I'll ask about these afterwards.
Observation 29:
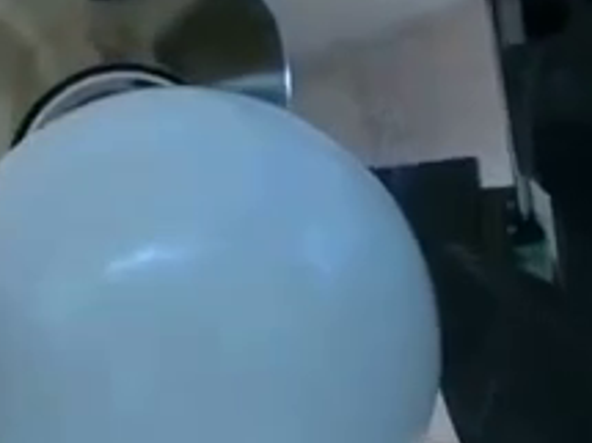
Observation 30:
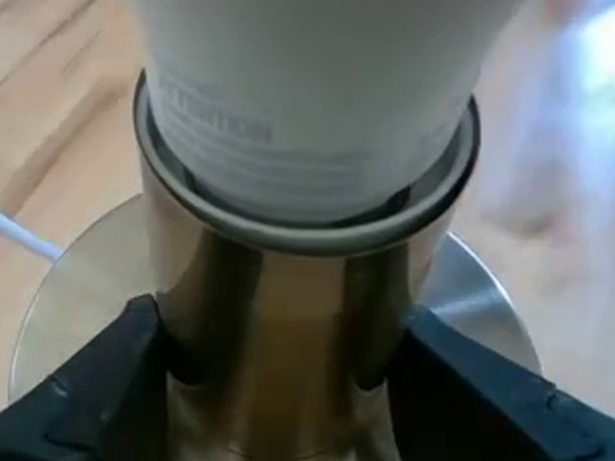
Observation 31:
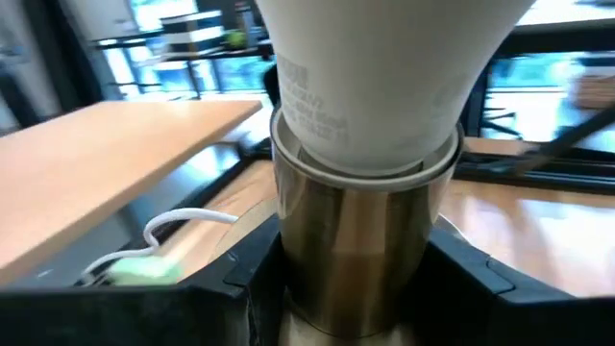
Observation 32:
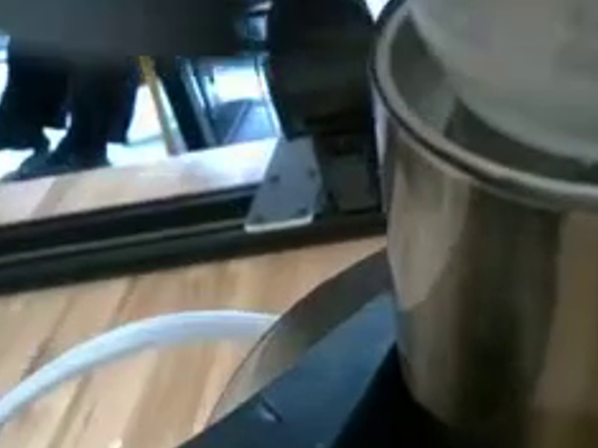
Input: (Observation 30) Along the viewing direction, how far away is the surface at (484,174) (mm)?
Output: 295 mm.
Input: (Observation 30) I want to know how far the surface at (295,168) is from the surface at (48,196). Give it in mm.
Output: Best guess: 220 mm.
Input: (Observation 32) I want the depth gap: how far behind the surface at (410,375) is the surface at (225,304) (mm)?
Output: Roughly 510 mm.
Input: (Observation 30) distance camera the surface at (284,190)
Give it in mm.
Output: It's 65 mm away.
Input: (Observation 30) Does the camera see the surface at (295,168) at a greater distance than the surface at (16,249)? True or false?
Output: false
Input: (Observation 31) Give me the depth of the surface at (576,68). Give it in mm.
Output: Close to 2099 mm.
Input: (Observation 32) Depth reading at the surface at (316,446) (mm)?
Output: It's roughly 68 mm from the lens.
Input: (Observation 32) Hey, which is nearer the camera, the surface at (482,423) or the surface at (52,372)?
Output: Closer: the surface at (482,423)
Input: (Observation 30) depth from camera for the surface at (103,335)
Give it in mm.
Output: I'd say 87 mm.
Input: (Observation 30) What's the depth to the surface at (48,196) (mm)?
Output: 255 mm.
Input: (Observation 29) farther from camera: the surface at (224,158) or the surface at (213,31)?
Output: The surface at (213,31).
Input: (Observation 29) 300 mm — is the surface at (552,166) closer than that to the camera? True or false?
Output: true
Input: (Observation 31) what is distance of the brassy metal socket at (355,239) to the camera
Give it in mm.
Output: 65 mm, roughly.
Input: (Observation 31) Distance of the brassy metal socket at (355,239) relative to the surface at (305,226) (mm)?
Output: About 12 mm apart.
